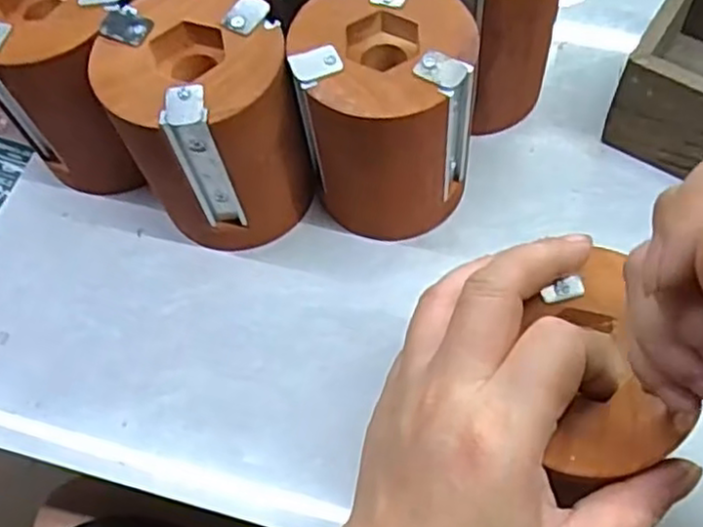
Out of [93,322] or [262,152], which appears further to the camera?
[93,322]

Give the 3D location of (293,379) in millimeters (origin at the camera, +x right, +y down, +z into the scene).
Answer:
(-27, 55, 343)

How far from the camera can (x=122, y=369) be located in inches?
13.77

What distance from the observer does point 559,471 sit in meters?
0.215

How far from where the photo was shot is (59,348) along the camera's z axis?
1.174 ft

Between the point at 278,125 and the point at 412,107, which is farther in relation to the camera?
the point at 278,125

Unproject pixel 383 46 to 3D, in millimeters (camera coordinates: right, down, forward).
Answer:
(15, -96, 317)

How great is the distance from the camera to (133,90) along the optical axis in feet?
0.991

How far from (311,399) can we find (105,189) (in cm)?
16.1

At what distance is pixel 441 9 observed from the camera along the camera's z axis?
30.2 cm

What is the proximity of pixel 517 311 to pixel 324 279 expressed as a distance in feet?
0.529

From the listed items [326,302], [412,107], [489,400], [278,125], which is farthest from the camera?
[326,302]

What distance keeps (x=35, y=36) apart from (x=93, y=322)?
13.4 centimetres

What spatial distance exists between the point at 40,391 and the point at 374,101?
0.674ft

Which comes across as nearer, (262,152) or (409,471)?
(409,471)

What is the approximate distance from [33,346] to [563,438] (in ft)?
0.850

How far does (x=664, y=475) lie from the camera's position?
0.215 meters

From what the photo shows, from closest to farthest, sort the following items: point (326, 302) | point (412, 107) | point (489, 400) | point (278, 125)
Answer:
point (489, 400), point (412, 107), point (278, 125), point (326, 302)

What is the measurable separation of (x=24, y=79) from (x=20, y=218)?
0.316 feet

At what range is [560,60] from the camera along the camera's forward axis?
41.9 cm

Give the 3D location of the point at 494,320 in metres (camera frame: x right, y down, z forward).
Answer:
(0.044, 0.017, 0.215)

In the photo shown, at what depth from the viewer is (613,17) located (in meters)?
0.429

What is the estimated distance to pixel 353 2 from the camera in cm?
31.1
